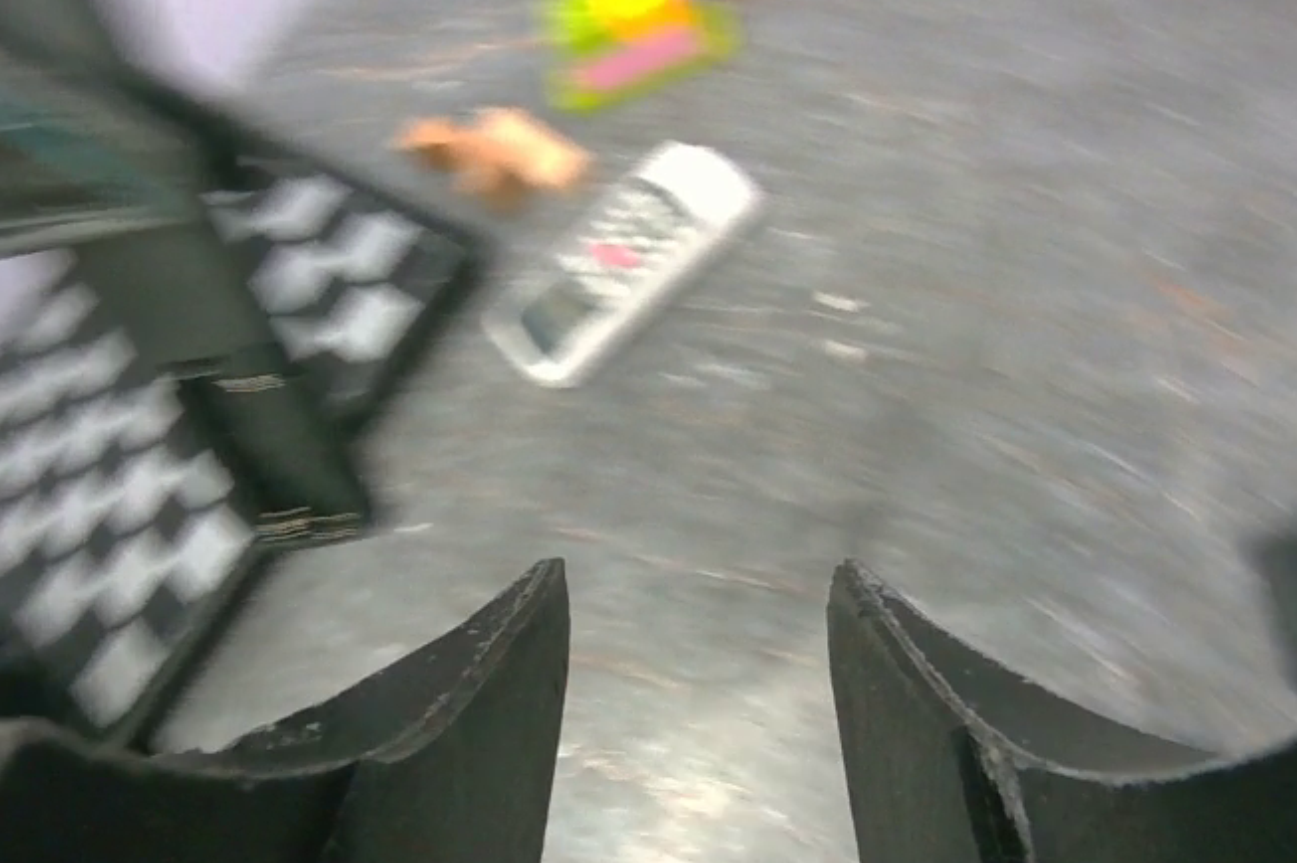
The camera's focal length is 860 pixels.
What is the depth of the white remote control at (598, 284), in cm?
41.7
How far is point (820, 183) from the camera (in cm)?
40.7
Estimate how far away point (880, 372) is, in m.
0.363
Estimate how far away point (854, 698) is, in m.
0.117
